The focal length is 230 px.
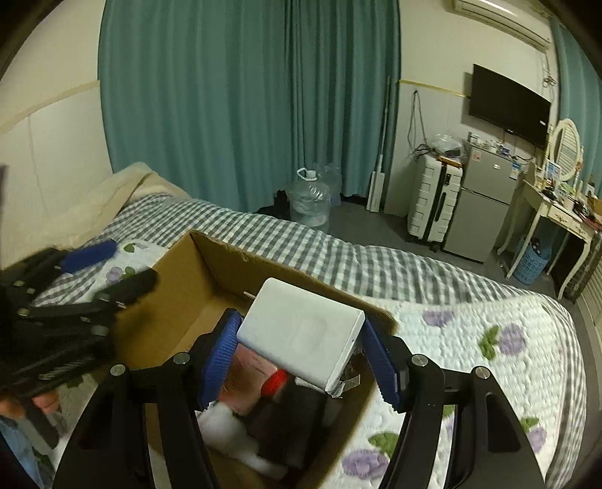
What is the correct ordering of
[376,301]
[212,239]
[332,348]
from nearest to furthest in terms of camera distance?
[332,348] < [212,239] < [376,301]

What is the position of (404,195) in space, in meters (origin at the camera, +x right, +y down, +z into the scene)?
(0.884, -0.490, 1.805)

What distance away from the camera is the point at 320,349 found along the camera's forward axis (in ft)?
0.31

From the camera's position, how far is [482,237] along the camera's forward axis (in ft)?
4.17

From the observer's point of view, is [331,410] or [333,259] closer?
[331,410]

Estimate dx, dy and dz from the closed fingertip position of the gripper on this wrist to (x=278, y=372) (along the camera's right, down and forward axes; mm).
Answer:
(-23, 82, 79)

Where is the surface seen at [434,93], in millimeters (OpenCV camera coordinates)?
(997, -1191, 1210)

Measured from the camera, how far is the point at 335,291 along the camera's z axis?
182 millimetres

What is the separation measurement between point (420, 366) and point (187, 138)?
1.35m

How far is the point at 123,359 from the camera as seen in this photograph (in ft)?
0.56

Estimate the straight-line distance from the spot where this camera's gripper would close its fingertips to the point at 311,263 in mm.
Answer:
217

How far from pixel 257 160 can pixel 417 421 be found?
1.79 m

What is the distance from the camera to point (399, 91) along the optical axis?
1.35 meters

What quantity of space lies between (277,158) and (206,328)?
1851 millimetres

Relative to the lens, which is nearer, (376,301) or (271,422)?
(271,422)

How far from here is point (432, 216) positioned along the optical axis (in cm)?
137.7

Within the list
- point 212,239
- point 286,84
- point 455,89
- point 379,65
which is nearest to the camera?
point 212,239

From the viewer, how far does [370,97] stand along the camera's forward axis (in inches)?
59.84

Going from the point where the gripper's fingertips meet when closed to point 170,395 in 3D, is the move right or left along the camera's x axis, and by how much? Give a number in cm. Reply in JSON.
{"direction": "left", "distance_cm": 4.1}

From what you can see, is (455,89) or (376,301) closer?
(376,301)

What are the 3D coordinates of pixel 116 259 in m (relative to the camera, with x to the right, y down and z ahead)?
(-0.346, 0.013, 0.334)

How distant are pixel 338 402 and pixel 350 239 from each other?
1.52 metres

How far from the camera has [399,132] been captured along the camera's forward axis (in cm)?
153.9

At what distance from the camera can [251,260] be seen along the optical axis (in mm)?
208

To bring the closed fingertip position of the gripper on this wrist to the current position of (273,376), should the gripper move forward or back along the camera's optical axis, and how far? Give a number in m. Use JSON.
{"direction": "forward", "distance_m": 0.074}

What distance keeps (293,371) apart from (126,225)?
562 mm

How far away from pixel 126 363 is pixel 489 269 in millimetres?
1999
